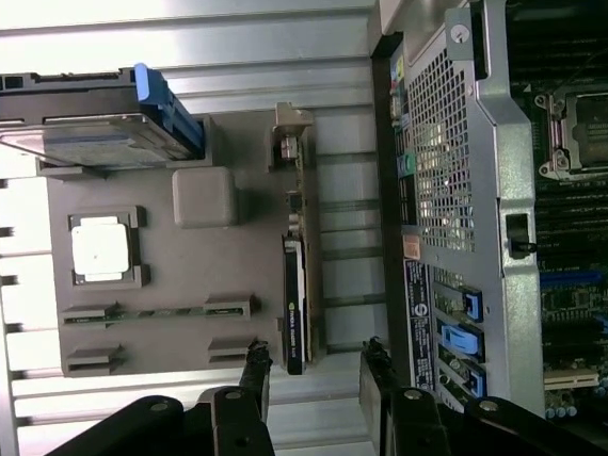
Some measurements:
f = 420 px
Is the spot at pixel [144, 310] nearer the camera than the gpu, or is it the reverse? Not visible? Then just say "unknown".
=> the gpu
Is the spot at pixel [210, 215] or the spot at pixel [297, 418] the nearer one?
=> the spot at pixel [210, 215]
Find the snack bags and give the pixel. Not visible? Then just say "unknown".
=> unknown
